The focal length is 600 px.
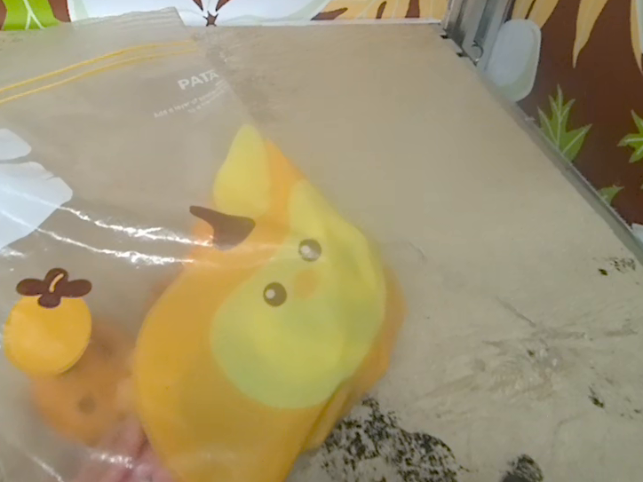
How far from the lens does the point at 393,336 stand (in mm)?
266

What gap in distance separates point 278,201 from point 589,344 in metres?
0.151

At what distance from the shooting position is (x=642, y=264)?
1.071ft

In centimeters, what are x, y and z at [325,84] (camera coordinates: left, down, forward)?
(0.1, -9.9, 40.2)

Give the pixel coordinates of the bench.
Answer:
(496, 343)

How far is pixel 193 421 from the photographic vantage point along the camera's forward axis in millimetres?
173

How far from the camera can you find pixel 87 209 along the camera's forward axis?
7.69 inches

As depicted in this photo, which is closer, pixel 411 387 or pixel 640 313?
pixel 411 387

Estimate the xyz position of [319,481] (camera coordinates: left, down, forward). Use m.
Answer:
(0.004, 0.075, 0.216)

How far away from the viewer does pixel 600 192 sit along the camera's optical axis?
0.452 meters

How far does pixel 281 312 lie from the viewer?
0.194 metres

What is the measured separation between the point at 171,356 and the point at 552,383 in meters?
0.159

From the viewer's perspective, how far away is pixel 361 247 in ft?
0.729

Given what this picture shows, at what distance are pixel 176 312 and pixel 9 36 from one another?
31.1 centimetres

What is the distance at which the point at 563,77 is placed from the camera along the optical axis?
1.551ft

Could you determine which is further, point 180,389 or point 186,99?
point 186,99

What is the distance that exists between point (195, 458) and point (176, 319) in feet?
0.127

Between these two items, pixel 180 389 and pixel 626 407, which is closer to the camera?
pixel 180 389
